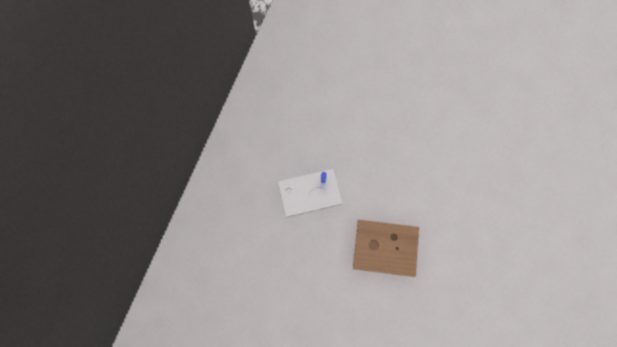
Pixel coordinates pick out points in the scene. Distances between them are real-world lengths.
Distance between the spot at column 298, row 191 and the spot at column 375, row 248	7 in
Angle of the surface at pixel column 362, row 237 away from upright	89 degrees
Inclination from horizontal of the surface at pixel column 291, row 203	0 degrees
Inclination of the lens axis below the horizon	74 degrees
